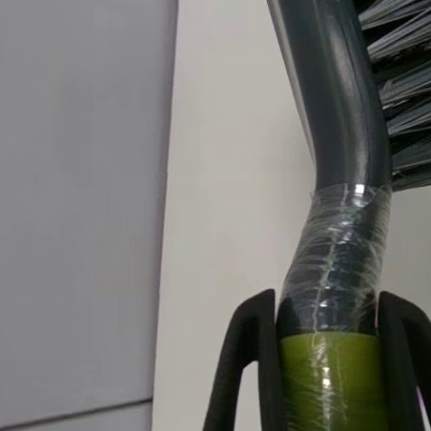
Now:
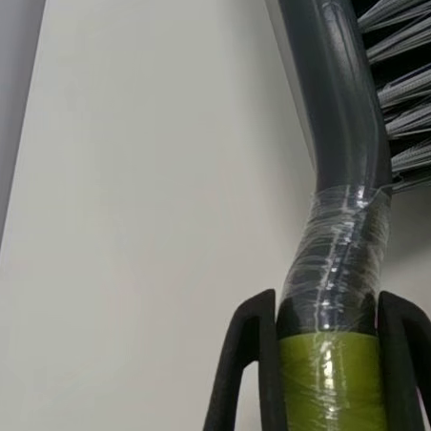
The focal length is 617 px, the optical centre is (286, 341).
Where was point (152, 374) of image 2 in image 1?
[282, 86]
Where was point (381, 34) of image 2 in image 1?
moved
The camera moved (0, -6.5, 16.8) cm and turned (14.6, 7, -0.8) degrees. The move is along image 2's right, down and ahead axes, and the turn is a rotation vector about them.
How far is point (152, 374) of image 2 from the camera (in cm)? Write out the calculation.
In image 1: (282, 86)
Lens distortion: small
Corrected for the turn = (282, 86) rotated by (-14.6, -7, 0.8) degrees = (211, 254)
Parallax in y = 254 - 374 = -120 px
Pixels from centre = 254 - 341 = -87 px
Depth = (focal length * move down - pixels from centre * move ahead) / parallax = (617 * (-6.5) - (-87) * 16.8) / (-120) = (-4010.5 - (-1461.6)) / (-120) = -2548.9 / (-120) = 21.2 cm
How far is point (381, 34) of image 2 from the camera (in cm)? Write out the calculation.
In image 1: it moved, so can't triangulate
Depth by eye ~ 13.6 cm
